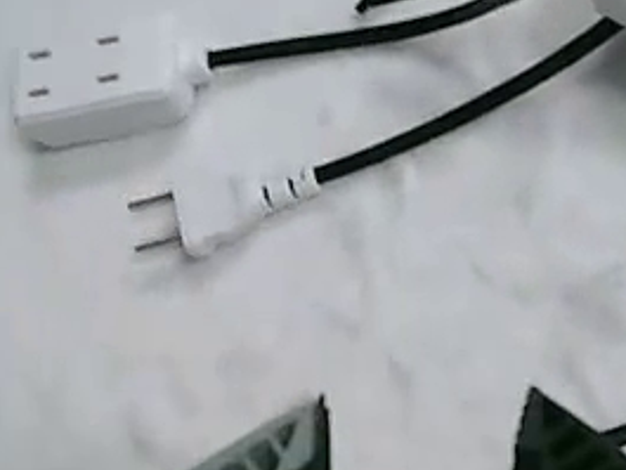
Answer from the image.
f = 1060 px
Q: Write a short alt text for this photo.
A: White plug and socket block with black cords on a white surface
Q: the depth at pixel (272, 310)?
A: Close to 28.2 cm.
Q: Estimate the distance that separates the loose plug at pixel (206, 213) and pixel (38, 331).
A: Somewhere around 6.4 cm.
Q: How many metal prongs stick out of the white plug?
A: The white plug has two metal prongs.
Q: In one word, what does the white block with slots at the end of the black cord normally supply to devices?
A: Electricity
